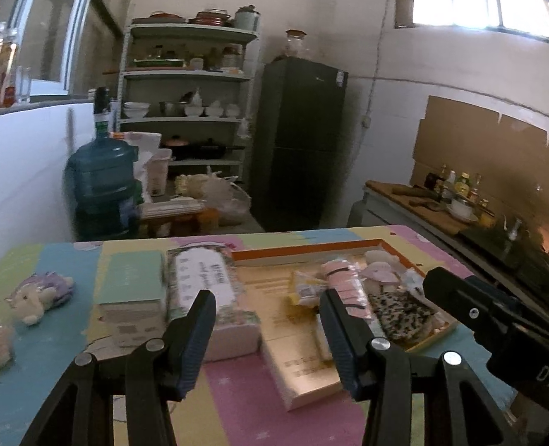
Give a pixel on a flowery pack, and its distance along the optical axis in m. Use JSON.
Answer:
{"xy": [202, 267], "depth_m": 0.272}

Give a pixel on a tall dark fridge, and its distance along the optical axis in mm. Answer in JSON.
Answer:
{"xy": [299, 139], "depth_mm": 1887}

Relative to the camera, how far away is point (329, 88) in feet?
5.73

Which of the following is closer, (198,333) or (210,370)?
(198,333)

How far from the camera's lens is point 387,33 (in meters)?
1.49

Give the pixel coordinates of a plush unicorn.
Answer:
[39, 296]

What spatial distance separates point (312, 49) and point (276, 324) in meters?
2.59

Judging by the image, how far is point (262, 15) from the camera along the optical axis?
174.3cm

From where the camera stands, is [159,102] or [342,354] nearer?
[342,354]

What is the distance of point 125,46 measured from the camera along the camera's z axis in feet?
3.91

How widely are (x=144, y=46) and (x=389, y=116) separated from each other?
79.81 inches

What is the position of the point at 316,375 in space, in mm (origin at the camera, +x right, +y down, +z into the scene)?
(44, 154, 223)

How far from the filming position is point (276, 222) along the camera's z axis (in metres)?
2.14

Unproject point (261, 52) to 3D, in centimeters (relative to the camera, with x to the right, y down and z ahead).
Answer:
(-10.8, -153.6, 191.9)

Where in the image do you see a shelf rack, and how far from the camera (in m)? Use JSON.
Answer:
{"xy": [185, 98], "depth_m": 1.786}

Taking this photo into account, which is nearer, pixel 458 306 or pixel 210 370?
pixel 458 306

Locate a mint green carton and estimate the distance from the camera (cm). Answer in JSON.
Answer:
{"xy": [132, 288], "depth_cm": 21.1}

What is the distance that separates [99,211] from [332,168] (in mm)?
1809

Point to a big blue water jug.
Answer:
(103, 172)

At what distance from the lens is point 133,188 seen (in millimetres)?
877

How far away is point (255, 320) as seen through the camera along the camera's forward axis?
22.3cm

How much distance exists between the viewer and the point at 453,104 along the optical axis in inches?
46.18

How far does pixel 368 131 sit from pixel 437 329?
1.94 metres
